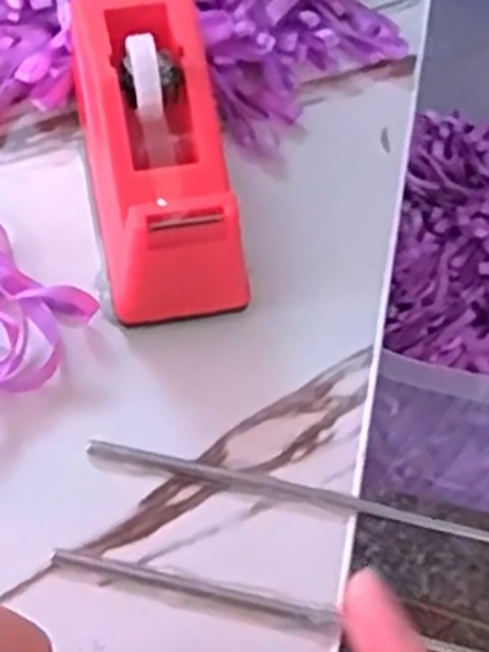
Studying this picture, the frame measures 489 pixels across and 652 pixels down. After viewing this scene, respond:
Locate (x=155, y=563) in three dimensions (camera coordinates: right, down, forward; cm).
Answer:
(-3.6, 9.5, 36.6)

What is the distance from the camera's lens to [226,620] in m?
0.352

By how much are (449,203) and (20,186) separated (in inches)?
21.54

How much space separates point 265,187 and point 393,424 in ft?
1.103

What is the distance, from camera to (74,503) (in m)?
0.375

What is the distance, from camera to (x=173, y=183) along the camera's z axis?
0.390 metres

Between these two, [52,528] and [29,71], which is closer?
[52,528]

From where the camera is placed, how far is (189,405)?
40.7cm

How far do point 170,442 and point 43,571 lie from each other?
77 millimetres

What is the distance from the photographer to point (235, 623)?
0.350 metres

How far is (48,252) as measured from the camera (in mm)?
450

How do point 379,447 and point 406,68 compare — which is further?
point 379,447

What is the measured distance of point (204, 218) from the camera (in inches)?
14.81

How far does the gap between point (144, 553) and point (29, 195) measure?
19.4cm

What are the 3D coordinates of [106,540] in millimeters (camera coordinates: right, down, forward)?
(-56, 87, 369)

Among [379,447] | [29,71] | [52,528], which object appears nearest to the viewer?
[52,528]

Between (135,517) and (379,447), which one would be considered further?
(379,447)

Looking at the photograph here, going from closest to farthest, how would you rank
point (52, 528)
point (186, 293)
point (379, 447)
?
point (52, 528)
point (186, 293)
point (379, 447)

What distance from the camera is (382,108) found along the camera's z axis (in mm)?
513

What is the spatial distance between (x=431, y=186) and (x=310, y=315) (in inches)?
20.77

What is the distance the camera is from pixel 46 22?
50.5 centimetres

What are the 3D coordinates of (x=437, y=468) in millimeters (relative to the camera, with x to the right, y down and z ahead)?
(153, 115, 762)

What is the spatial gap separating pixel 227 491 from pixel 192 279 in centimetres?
9.1
